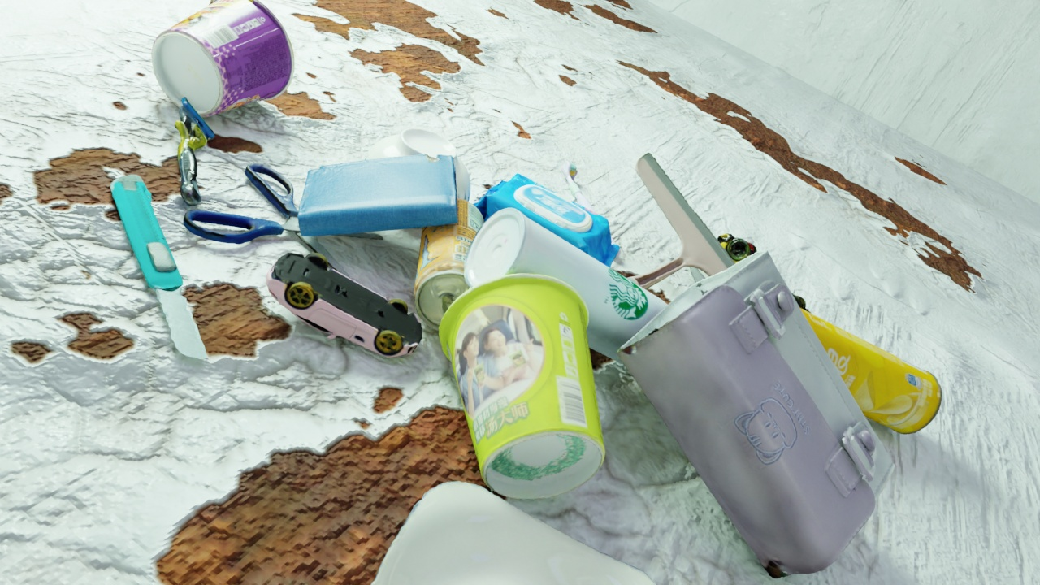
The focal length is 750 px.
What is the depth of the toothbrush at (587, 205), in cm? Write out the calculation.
Edge pixels: (565, 163), (616, 258)
Real size across the view: about 13.0 cm
Apparent size = sqrt((616 - 565)^2 + (258 - 163)^2) = 108 px
Depth = focal length * real size / apparent size = 750 * 13.0 / 108 = 90.3 cm
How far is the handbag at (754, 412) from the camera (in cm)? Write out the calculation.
Edge pixels: (683, 292), (853, 538)
Real size across the view: about 21.9 cm
Apparent size = sqrt((853 - 683)^2 + (538 - 292)^2) = 299 px
Depth = focal length * real size / apparent size = 750 * 21.9 / 299 = 54.9 cm
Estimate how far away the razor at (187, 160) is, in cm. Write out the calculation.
Edge pixels: (184, 97), (192, 206)
Real size across the view: about 9.6 cm
Apparent size = sqrt((192 - 184)^2 + (206 - 97)^2) = 109 px
Depth = focal length * real size / apparent size = 750 * 9.6 / 109 = 66.1 cm
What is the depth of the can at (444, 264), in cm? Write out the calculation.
Edge pixels: (461, 198), (429, 328)
Real size across the view: about 11.4 cm
Apparent size = sqrt((461 - 429)^2 + (328 - 198)^2) = 134 px
Depth = focal length * real size / apparent size = 750 * 11.4 / 134 = 63.8 cm
